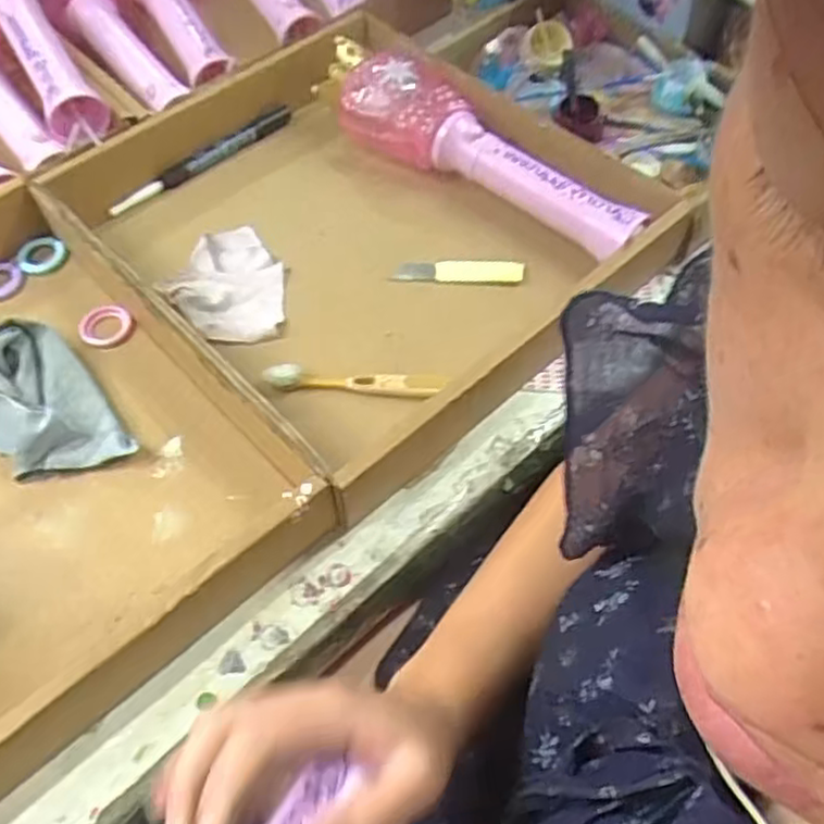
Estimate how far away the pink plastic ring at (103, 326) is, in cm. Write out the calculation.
Opposite edges: (78, 326), (134, 326)
True size across the line of sight ~ 4.3 cm
Size in pixels = 134 - 78 = 56 px
Focal length ~ 780 px
Distance = focal length * true size / size in pixels = 780 * 4.3 / 56 = 59.9 cm
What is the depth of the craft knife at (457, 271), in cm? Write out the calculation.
Opposite edges: (393, 272), (524, 272)
True size across the line of sight ~ 10.2 cm
Size in pixels = 524 - 393 = 131 px
Distance = focal length * true size / size in pixels = 780 * 10.2 / 131 = 60.7 cm
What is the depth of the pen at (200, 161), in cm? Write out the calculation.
Opposite edges: (108, 213), (291, 111)
True size across the line of sight ~ 18.6 cm
Size in pixels = sqrt((291 - 108)**2 + (213 - 111)**2) = 210 px
Distance = focal length * true size / size in pixels = 780 * 18.6 / 210 = 69.1 cm
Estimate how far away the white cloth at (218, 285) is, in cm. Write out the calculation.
Opposite edges: (165, 288), (285, 288)
True size across the line of sight ~ 9.3 cm
Size in pixels = 285 - 165 = 120 px
Distance = focal length * true size / size in pixels = 780 * 9.3 / 120 = 60.5 cm
